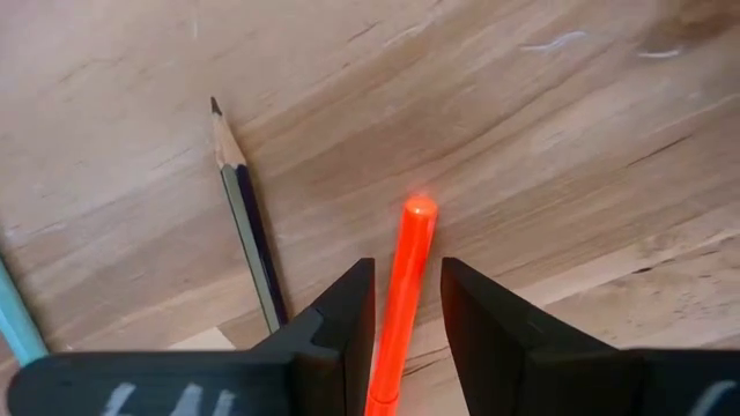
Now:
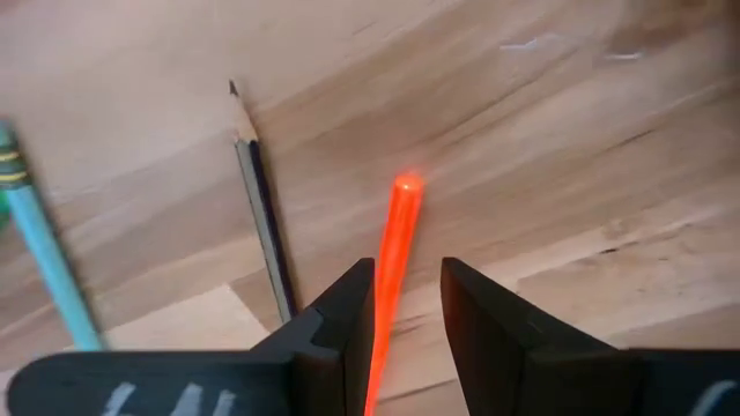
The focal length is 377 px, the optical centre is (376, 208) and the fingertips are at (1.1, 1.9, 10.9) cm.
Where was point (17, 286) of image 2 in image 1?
out of view
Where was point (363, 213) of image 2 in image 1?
[368, 242]
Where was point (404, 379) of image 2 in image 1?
out of view
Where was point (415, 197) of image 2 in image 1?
[429, 220]
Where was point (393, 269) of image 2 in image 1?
[404, 300]
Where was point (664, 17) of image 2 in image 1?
[705, 7]
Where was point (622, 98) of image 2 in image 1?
[659, 100]
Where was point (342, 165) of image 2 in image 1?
[343, 189]
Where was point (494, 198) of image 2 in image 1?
[514, 218]
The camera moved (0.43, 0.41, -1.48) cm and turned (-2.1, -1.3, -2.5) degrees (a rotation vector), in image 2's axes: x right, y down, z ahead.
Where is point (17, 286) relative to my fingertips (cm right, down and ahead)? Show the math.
Match in image 1: out of view, so can't triangulate
Estimated depth ~ 15.5 cm
Right of the camera ~ -15.0 cm
Down from the camera ~ 3.2 cm
Offset = (right, down, depth) - fingertips = (-15.0, 3.2, 15.5) - (1.1, 1.9, 10.9) = (-16.1, 1.3, 4.6) cm
Between the fingers? no
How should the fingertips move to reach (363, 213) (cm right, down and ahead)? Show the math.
Match in image 1: (368, 242)
Lens distortion: small
Without the rotation = (368, 242) rotated by (2.1, 1.3, 2.5) degrees = (375, 228)
Parallax in y = 228 - 213 = 15 px
Pixels from centre = 228 - 208 = 20 px
Depth = (focal length * move down - pixels from centre * move ahead) / parallax = (377 * 0.41 - 20 * (-1.48)) / 15 = (154.57 - (-29.6)) / 15 = 184.17 / 15 = 12.3 cm
Right of the camera = (x - centre x) * depth / focal length = (363 - 376) * 12.3 / 377 = -0.4 cm
Down from the camera = (y - centre y) * depth / focal length = (213 - 208) * 12.3 / 377 = 0.2 cm
Offset = (right, down, depth) - fingertips = (-0.4, 0.2, 12.3) - (1.1, 1.9, 10.9) = (-1.5, -1.7, 1.4) cm
Between the fingers? no
